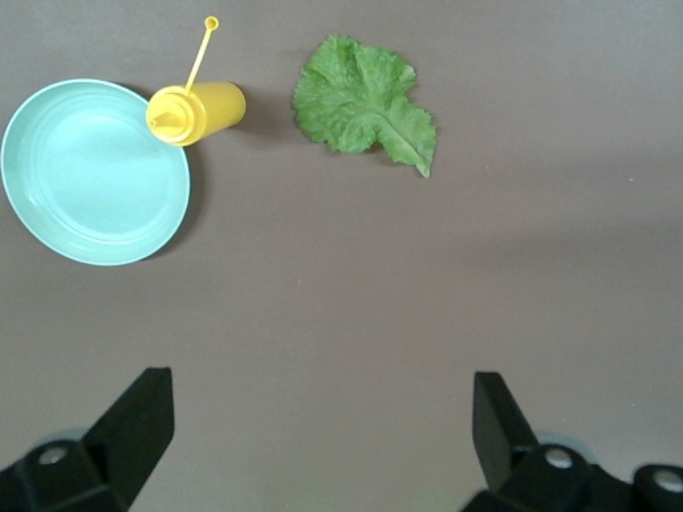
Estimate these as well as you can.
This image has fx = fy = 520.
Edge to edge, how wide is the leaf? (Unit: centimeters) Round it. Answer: Around 14 centimeters across.
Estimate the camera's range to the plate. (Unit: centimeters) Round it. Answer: Close to 56 centimeters.
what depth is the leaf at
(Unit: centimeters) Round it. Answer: Approximately 53 centimeters.
